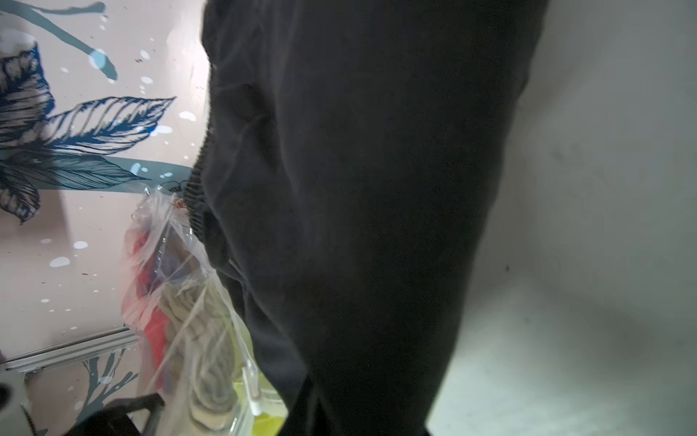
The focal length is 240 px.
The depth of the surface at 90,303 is 67.1 cm.
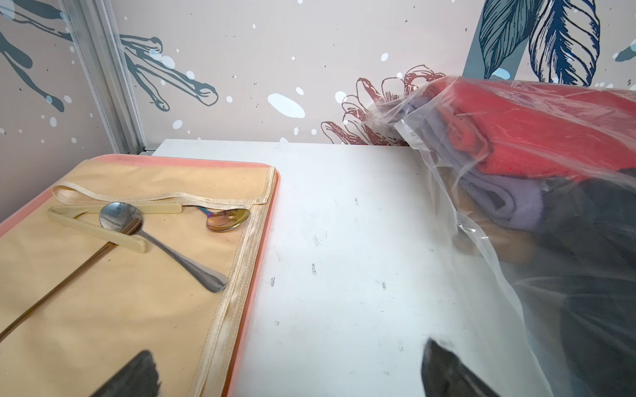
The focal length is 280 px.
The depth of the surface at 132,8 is 37.3 cm.
